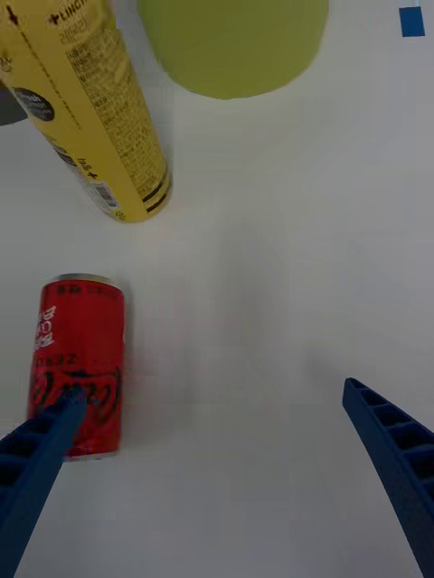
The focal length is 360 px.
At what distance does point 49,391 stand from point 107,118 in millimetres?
148

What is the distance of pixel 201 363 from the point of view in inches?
9.36

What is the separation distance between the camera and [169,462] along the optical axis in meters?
0.220

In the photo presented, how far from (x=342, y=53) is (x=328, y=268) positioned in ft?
0.685

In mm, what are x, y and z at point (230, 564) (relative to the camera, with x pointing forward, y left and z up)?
(199, -8, -157)

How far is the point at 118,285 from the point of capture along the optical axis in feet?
0.860

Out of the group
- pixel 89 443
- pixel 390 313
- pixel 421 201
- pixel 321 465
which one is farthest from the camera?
pixel 421 201

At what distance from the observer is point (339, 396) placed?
0.222 meters

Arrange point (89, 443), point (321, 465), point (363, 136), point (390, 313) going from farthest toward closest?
point (363, 136) > point (390, 313) > point (321, 465) > point (89, 443)

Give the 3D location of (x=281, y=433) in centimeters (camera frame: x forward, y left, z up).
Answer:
(21.9, -4.1, -8.9)

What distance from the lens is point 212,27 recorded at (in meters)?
0.248

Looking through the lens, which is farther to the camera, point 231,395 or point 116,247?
point 116,247

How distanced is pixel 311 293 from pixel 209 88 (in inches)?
7.83

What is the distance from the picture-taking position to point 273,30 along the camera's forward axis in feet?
0.831

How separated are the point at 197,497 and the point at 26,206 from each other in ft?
0.847

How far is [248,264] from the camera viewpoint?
25.7 centimetres

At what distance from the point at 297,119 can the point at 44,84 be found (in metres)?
0.206

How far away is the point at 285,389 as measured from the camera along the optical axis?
0.745 ft

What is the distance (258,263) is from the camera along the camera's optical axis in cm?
25.7

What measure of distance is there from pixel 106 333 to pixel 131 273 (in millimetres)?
66

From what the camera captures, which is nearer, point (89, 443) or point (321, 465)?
point (89, 443)

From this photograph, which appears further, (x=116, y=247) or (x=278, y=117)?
(x=278, y=117)

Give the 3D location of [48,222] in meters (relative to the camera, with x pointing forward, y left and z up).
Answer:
(0.287, 0.136, 0.055)
